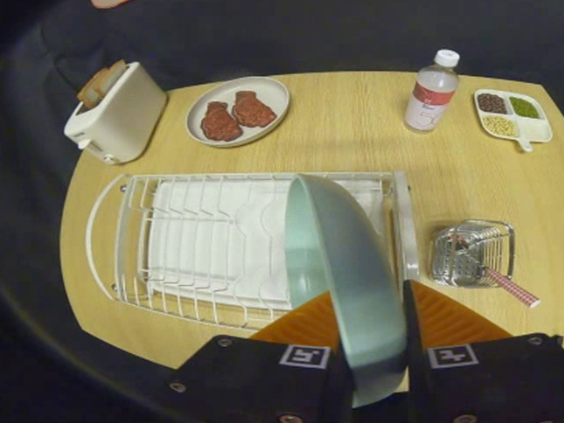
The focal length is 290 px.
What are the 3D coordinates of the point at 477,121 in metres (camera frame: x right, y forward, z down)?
(0.342, 0.401, -0.186)

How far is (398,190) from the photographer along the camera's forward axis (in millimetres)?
261

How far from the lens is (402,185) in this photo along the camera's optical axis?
0.863 ft

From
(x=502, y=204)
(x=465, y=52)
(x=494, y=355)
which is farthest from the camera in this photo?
(x=465, y=52)

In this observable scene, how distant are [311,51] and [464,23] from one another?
325mm

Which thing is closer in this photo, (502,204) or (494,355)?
(494,355)

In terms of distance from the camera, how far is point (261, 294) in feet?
1.28

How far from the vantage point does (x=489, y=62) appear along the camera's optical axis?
42.2 centimetres

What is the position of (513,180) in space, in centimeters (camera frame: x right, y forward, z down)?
(37.7, 35.8, -5.4)

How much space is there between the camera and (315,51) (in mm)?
510

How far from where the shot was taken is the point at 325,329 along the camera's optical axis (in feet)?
0.34

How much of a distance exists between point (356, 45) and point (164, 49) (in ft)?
1.49

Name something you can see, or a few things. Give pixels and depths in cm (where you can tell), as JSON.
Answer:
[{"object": "small shiny wire basket", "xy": [471, 253]}, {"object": "red-and-white checked handle", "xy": [511, 287], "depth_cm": 21.8}, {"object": "pale grey-green round ceramic plate", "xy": [340, 273]}, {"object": "white wire dish rack", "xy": [200, 238]}, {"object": "light wooden table", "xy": [559, 211], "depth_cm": 31.8}]

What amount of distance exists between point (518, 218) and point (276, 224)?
381 millimetres

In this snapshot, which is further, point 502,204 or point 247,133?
point 247,133

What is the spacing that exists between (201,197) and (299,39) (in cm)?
39.9

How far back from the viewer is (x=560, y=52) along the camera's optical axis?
306mm

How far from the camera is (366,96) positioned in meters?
0.46
